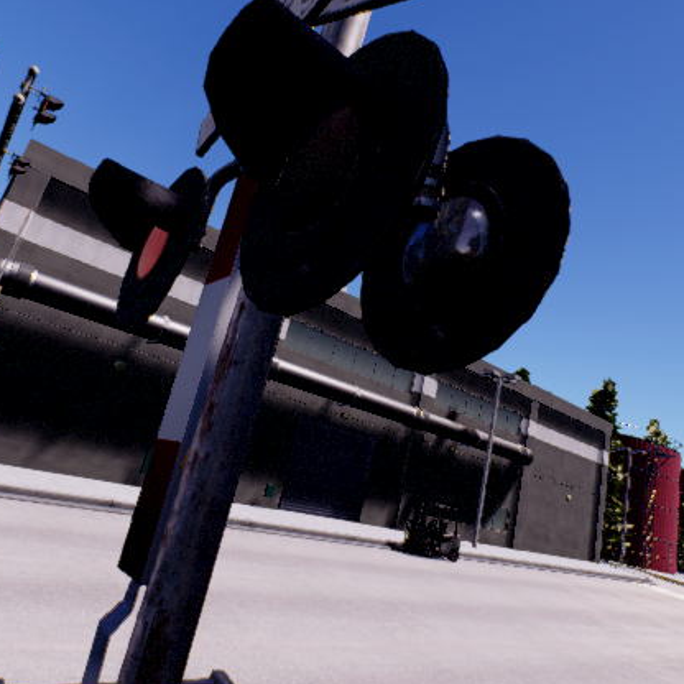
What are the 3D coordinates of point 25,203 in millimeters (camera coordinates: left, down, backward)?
(11217, -4971, -18345)

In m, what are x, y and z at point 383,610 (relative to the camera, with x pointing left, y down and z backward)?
(-0.99, 6.26, -12.98)

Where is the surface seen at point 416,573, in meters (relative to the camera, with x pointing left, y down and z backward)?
(-2.63, 8.02, -19.24)

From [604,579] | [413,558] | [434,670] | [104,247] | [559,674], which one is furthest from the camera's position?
[604,579]

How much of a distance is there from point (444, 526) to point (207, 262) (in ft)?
52.3

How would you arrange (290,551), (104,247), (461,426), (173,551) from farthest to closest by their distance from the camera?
(461,426) → (104,247) → (290,551) → (173,551)

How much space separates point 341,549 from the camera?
65.8 feet

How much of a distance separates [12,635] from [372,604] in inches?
329

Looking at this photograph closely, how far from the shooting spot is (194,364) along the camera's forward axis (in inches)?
81.5

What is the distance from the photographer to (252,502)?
24.1m

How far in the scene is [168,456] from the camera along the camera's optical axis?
197 cm

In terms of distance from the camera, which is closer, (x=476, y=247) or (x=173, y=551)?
(x=476, y=247)

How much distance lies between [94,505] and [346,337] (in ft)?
47.6

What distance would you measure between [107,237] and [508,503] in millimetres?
29391

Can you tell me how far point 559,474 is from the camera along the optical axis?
39835 mm

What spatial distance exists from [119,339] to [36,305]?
3.09 m

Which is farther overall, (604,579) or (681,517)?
(681,517)

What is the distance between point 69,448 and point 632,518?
2095 inches

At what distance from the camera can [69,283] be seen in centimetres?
1837

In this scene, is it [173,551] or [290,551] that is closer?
[173,551]

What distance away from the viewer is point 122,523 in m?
15.2

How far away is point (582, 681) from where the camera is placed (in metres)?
11.4

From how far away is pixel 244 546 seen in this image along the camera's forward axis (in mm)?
16263
